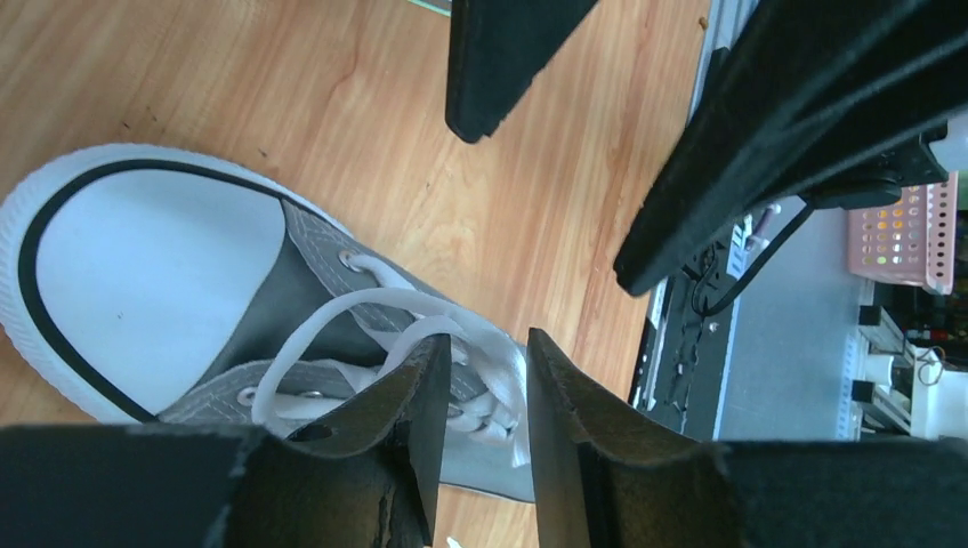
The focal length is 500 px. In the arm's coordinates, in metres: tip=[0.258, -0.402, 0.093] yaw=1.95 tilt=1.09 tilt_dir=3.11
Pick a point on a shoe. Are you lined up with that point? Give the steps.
Shoe: at (203, 308)
Where the gripper would land if lowered straight down: (483, 336)
Gap right in the picture: about -0.071 m
Gap up in the picture: about 0.008 m
Picture right, in the arm's axes = (cos(yaw), sin(yaw)) = (cos(1.95), sin(1.95)) = (-0.370, 0.929)
Picture up, in the arm's axes = (-sin(yaw), cos(yaw)) = (-0.929, -0.370)
Move = gap right * picture right + gap up * picture up = -0.071 * (-0.370, 0.929) + 0.008 * (-0.929, -0.370) = (0.019, -0.069) m
Goal = tip + move = (0.258, -0.402) + (0.019, -0.069) = (0.277, -0.471) m
Distance to move = sqrt(0.019^2 + (-0.069)^2) = 0.072 m
Lined up (within 0.02 m)? 0.072 >= 0.02, so no
